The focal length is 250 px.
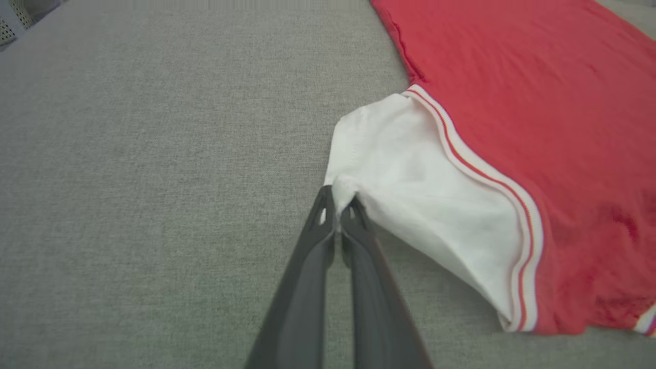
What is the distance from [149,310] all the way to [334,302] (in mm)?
88

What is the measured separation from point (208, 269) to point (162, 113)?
113 millimetres

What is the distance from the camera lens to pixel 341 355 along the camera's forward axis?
0.367 ft

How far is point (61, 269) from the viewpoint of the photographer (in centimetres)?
11.8

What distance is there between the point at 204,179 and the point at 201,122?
44mm

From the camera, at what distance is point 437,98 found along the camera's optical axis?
178mm

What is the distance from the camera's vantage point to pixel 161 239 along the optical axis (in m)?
0.128

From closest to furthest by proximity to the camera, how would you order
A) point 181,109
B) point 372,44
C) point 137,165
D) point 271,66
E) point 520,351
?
point 520,351 → point 137,165 → point 181,109 → point 271,66 → point 372,44

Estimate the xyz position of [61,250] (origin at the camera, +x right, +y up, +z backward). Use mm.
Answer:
(-138, -39, -122)

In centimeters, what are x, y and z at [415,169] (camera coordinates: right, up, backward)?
(5.1, 0.4, -14.4)

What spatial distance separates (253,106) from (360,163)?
0.086 meters

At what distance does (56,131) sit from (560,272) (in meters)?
0.313

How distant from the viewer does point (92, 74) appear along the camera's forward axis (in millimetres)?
188

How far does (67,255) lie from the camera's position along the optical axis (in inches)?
4.79

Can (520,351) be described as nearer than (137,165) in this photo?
Yes

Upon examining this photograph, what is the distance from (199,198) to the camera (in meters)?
0.139

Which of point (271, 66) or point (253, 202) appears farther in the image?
point (271, 66)

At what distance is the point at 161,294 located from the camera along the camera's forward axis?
117mm

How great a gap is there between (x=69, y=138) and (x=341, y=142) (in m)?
0.176

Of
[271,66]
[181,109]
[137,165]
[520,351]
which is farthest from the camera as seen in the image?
[271,66]

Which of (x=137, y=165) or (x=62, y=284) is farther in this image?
(x=137, y=165)

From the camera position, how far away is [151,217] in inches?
5.23

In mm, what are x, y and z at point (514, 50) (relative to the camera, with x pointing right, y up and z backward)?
(172, 115, -223)
